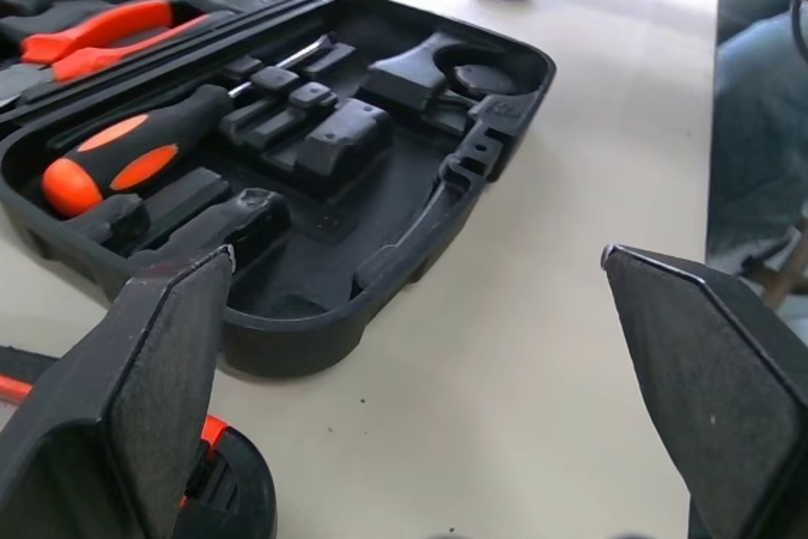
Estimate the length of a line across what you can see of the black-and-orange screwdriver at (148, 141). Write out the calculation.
True span ≈ 2.3 cm
Edges: (135, 116), (163, 170)
Span in the image = √((163 - 135)² + (170 - 116)²) = 61 px
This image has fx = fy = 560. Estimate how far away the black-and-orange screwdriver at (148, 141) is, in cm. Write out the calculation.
Distance = focal length × true span / span in the image = 560 × 2.3 / 61 = 21.1 cm
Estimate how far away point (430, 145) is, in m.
0.257
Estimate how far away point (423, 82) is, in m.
0.262
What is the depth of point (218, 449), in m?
0.129
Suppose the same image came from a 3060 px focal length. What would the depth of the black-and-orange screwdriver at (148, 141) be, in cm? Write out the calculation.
Distance = focal length × true span / span in the image = 3060 × 2.3 / 61 = 115.4 cm
